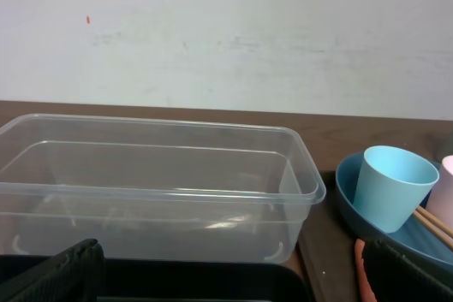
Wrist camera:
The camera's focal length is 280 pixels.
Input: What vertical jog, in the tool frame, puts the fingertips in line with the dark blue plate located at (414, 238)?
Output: It's 15.9 centimeters down.
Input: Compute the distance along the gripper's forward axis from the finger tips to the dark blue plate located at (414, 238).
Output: About 17.7 centimeters, forward only.
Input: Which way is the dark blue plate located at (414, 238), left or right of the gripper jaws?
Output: The answer is right.
